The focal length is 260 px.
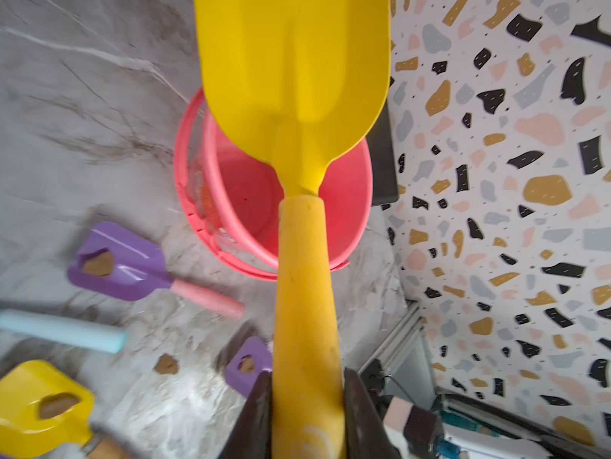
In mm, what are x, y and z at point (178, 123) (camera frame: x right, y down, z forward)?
(-176, -136, 363)

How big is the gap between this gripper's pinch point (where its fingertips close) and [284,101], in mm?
107

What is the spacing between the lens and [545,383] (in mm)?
547

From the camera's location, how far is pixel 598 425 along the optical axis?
504 millimetres

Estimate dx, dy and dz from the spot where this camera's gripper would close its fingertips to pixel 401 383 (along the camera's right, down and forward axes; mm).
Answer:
(240, 309, 538)

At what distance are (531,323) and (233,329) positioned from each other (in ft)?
1.991

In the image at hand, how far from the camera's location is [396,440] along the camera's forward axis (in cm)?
22.3

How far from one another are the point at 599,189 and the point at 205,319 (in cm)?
64.0

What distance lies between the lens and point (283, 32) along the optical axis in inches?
4.25

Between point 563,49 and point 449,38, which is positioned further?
point 449,38

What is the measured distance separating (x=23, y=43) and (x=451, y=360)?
96.6 centimetres

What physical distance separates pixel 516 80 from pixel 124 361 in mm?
700

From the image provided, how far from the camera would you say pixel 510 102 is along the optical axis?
0.451 metres

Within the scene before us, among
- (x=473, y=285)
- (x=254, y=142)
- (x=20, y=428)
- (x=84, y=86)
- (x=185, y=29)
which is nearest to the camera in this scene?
(x=254, y=142)

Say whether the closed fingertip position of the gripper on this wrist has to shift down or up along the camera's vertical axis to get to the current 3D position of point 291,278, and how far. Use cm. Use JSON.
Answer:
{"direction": "up", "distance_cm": 3.8}

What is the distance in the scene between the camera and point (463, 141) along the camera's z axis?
0.520 m

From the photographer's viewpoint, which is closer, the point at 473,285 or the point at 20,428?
the point at 20,428

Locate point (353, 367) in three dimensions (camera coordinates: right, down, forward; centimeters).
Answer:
(10.4, 27.7, 54.1)

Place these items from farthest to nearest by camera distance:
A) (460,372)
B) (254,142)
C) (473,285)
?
(460,372) → (473,285) → (254,142)

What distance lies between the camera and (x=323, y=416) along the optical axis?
0.236ft

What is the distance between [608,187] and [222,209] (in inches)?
22.75

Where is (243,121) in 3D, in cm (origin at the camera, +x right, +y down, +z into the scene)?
(-2.6, -4.3, 11.2)

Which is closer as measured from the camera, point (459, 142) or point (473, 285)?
point (459, 142)

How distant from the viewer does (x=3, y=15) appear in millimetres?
271

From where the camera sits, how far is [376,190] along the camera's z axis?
20.80 inches

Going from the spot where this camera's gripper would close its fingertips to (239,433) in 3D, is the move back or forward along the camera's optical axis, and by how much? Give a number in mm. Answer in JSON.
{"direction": "back", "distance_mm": 29}

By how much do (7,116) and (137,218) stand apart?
14.1cm
